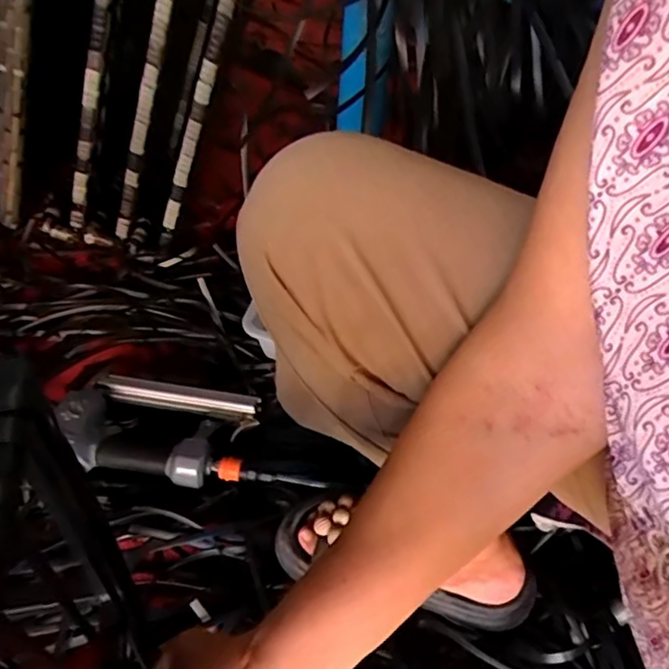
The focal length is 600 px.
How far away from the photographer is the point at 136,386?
77.1 cm

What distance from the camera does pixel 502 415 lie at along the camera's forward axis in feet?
1.05

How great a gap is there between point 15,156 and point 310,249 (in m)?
0.74

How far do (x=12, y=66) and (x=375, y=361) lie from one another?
716 mm

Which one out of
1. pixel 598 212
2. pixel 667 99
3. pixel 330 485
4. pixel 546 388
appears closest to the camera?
pixel 667 99

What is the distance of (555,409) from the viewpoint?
1.019 feet

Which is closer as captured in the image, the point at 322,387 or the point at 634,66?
the point at 634,66

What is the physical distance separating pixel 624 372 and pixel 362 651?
0.25 meters

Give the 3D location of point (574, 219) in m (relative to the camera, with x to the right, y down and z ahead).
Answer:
(0.103, -0.049, 0.256)

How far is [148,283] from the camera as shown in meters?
0.92

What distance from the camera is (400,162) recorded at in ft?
1.26

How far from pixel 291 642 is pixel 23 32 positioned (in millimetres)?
792

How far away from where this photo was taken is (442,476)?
0.33 meters

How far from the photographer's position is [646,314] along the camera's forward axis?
0.20 m

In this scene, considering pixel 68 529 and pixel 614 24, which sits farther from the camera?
pixel 68 529

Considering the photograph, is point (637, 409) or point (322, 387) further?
point (322, 387)

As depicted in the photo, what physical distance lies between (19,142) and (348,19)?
22.06 inches

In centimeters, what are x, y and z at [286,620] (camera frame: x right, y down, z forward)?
(-2.9, 16.9, 35.3)

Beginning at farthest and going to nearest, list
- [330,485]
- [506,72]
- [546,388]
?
[330,485]
[506,72]
[546,388]

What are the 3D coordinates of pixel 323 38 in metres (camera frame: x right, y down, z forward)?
(-0.011, -0.292, 0.589)

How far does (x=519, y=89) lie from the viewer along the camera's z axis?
565 mm

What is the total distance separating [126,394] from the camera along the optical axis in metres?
0.76

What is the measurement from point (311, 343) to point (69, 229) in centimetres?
74.9
